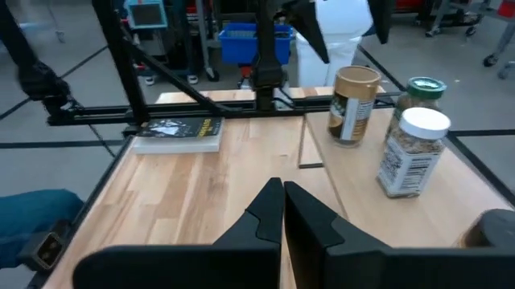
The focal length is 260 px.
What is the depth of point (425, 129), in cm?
26.2
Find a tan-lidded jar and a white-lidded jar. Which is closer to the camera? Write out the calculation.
Tan-lidded jar: pixel (356, 83), depth ~ 34.8 cm
White-lidded jar: pixel (415, 147), depth ~ 27.7 cm
Comparison: 27.7 < 34.8
Answer: white-lidded jar
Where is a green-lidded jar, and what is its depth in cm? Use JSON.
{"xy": [426, 88], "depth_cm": 32.9}
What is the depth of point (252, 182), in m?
0.560
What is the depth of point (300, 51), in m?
1.855
